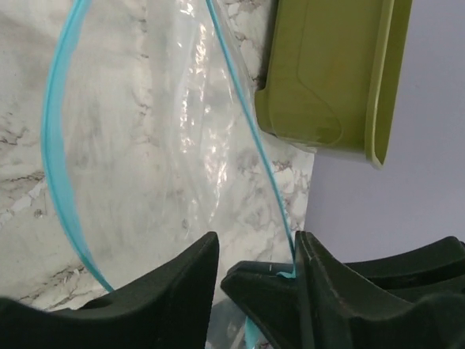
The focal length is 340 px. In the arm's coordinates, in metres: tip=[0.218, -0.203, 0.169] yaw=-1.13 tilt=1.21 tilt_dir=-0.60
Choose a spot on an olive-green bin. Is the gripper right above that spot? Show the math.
Olive-green bin: pixel (326, 99)
Going straight down, the gripper lands at: (17, 185)
Gap right in the picture ≈ 0.313 m
Gap up in the picture ≈ 0.024 m
Picture right, in the arm's axes = (cos(yaw), sin(yaw)) = (cos(-1.13), sin(-1.13)) = (0.427, -0.904)
Picture up, in the arm's axes = (-sin(yaw), cos(yaw)) = (0.904, 0.427)
Move = gap right * picture right + gap up * picture up = 0.313 * (0.427, -0.904) + 0.024 * (0.904, 0.427) = (0.155, -0.273) m
Target = tip + move = (0.218, -0.203) + (0.155, -0.273) = (0.373, -0.476) m
Length of the move = sqrt(0.155^2 + (-0.273)^2) = 0.314 m
Lined up (within 0.02 m)? 0.314 >= 0.02, so no
